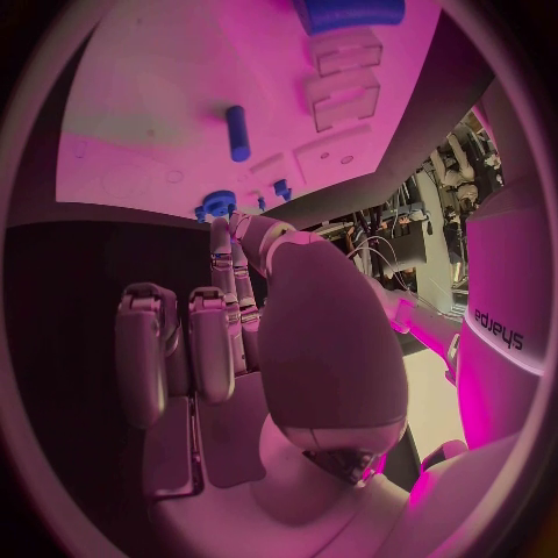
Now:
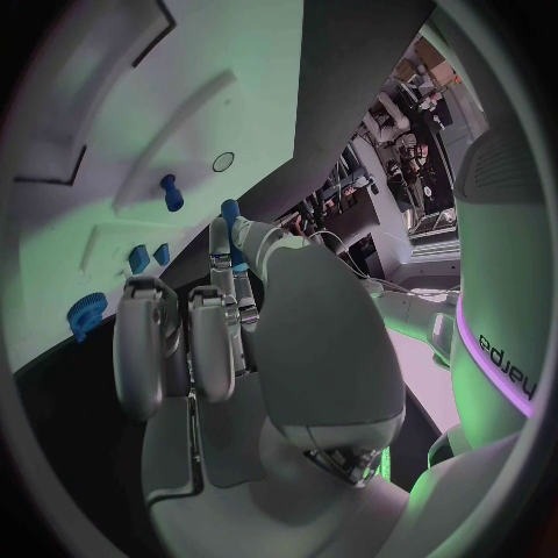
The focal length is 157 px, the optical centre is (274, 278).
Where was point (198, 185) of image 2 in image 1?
[329, 164]
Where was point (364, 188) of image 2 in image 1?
[419, 223]
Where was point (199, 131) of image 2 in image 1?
[348, 142]
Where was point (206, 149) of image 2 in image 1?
[345, 150]
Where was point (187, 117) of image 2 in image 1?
[349, 135]
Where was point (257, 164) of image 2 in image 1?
[356, 168]
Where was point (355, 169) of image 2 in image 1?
[414, 201]
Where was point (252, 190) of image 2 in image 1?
[344, 182]
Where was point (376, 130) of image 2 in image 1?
[441, 171]
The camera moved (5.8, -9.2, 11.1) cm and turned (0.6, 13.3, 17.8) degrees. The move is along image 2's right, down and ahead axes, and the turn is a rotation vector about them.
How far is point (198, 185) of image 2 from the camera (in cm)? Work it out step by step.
Same point in image 1: (329, 164)
Lens distortion: too large to triangulate
Depth ≈ 12.4 cm
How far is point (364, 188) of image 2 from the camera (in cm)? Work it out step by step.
Same point in image 1: (419, 223)
Lens distortion: too large to triangulate
Depth ≈ 123.3 cm
